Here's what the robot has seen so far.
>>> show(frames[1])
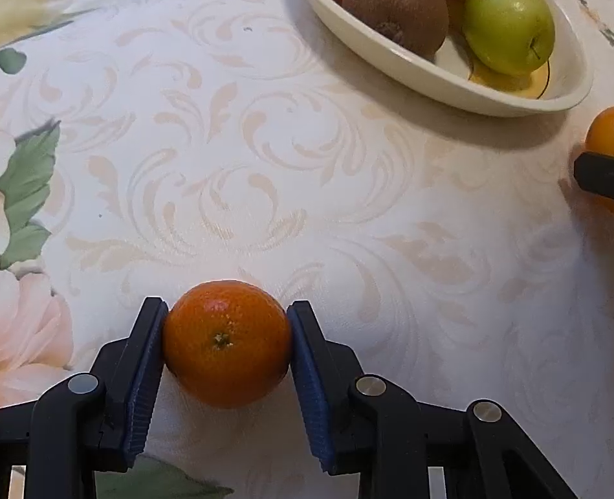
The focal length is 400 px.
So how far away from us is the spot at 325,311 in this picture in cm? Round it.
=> around 14 cm
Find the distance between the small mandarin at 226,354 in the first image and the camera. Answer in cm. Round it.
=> around 10 cm
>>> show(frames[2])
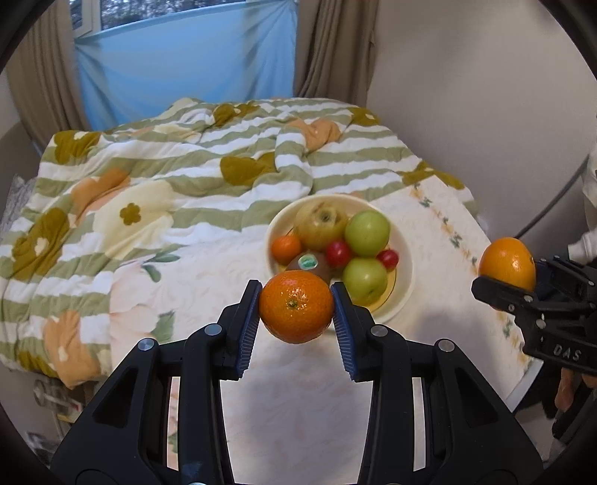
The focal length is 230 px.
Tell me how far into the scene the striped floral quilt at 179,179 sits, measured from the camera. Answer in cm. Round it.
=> around 60 cm
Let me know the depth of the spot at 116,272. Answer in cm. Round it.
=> around 26 cm
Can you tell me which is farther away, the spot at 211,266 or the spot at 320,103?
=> the spot at 320,103
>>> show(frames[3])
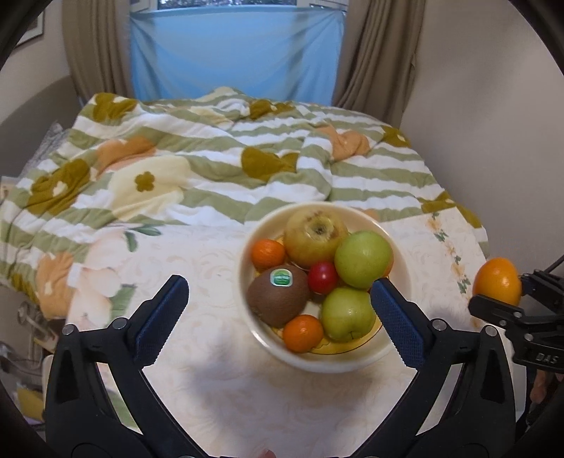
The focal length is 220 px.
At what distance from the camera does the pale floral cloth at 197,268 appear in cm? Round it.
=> around 24 cm
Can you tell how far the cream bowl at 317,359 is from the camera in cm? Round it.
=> around 16 cm
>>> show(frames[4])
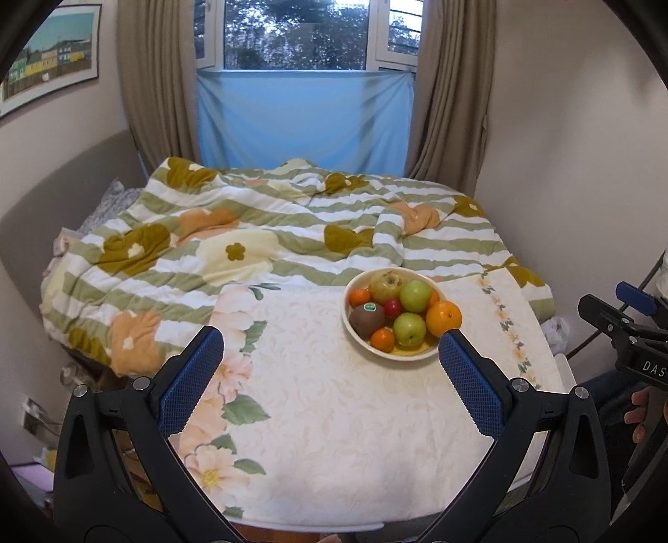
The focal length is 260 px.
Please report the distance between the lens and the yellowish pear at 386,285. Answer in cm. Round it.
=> around 42 cm
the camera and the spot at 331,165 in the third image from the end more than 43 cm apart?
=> yes
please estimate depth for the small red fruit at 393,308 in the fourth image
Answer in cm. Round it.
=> around 39 cm
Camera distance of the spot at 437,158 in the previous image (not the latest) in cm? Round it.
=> around 86 cm
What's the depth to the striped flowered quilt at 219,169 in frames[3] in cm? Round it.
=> around 61 cm
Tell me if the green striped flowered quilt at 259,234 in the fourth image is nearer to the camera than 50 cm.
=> no
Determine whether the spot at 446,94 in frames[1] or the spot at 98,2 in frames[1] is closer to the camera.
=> the spot at 446,94 in frames[1]
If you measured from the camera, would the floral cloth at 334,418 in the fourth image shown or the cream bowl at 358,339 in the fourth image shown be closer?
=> the floral cloth
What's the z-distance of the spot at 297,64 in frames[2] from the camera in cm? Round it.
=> around 110 cm
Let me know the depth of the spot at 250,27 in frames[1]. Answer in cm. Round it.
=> around 18 cm
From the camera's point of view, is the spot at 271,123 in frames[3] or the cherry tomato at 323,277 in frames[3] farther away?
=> the spot at 271,123 in frames[3]
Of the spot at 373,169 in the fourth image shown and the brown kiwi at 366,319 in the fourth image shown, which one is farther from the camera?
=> the spot at 373,169 in the fourth image shown
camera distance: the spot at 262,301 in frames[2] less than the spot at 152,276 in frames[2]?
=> yes
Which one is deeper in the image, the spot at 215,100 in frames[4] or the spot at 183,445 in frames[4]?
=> the spot at 215,100 in frames[4]
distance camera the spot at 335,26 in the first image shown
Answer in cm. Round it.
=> around 16 cm
